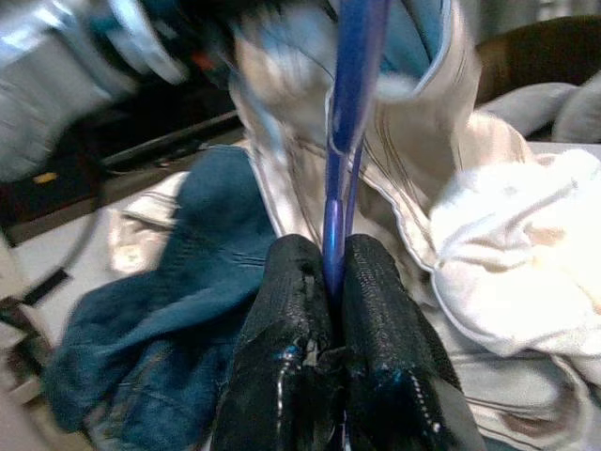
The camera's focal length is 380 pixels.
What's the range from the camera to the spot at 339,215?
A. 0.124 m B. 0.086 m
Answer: B
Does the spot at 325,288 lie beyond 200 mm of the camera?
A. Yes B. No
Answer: B
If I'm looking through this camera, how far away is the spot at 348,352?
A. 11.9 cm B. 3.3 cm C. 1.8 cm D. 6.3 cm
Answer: D
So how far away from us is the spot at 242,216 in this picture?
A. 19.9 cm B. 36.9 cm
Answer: B
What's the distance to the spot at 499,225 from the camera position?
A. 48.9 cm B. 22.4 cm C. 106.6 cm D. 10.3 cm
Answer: B
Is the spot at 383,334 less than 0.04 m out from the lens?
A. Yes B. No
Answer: B
